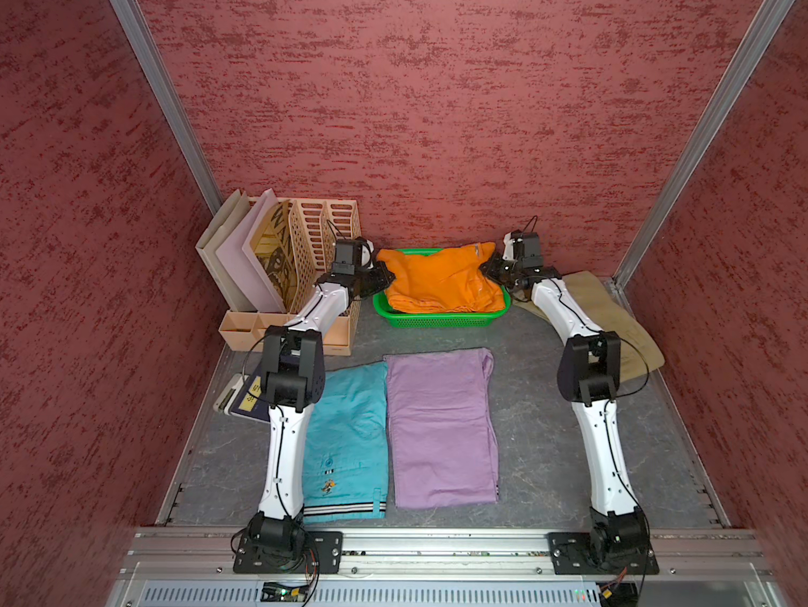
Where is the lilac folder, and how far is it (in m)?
(258, 293), 0.975 m
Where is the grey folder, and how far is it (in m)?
(207, 248), 0.865 m
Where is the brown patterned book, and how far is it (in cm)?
(271, 247), 99.8 cm
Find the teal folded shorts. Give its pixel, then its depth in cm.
(345, 473), 82.3 cm
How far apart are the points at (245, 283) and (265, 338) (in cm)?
38.8
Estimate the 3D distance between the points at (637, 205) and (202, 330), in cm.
121.3
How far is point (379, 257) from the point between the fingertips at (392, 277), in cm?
8.4
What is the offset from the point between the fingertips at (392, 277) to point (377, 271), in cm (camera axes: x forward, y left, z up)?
-10.1, 3.0, 0.7
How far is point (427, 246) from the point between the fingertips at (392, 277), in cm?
18.2
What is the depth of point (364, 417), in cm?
90.3
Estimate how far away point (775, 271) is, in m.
0.735
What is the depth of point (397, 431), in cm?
89.4
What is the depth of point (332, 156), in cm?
95.1
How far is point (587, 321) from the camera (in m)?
0.723
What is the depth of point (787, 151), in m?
0.710
